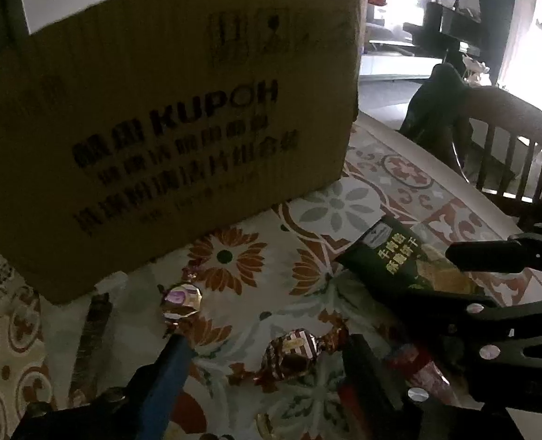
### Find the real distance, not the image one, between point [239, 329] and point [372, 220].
Best guess: 4.7 inches.

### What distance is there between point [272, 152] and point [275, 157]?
Estimated: 0.2 inches.

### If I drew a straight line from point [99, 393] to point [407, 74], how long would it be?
About 127.0 inches.

